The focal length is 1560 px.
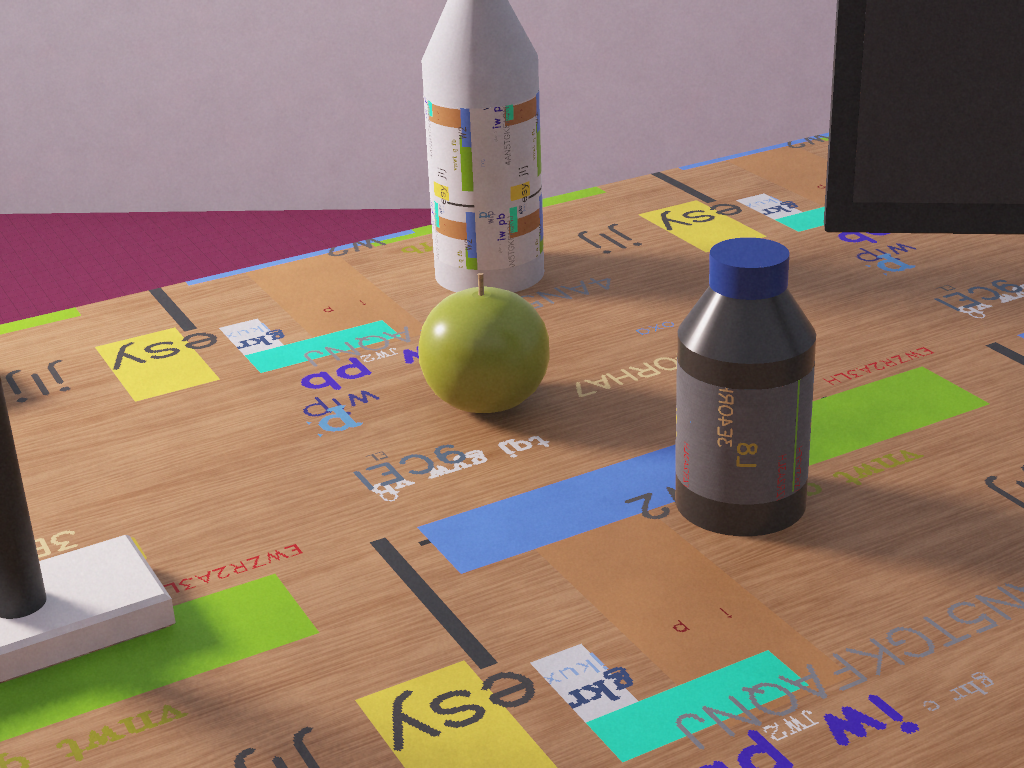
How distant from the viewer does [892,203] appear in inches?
21.55

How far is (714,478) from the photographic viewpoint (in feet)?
2.013

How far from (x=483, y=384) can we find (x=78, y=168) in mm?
2620

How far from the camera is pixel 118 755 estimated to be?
519 millimetres

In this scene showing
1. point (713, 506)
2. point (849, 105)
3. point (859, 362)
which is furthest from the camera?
point (859, 362)

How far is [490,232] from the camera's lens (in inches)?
32.31

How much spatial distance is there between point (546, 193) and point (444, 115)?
2.314 metres

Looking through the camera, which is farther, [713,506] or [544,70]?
[544,70]

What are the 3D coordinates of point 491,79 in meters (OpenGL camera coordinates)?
(-0.010, 0.153, -0.784)

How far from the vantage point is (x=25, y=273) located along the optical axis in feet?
9.520

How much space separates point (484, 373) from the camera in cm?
68.8

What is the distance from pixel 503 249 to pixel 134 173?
96.27 inches

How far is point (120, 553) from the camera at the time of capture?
1.967 ft

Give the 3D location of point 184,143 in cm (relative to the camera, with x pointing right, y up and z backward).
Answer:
(-64.8, 47.6, -309.2)

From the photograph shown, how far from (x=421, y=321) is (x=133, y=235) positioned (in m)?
2.359

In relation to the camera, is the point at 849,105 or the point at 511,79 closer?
the point at 849,105

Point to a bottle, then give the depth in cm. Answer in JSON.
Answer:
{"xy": [744, 395], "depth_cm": 59.3}

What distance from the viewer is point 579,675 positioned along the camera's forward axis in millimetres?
547
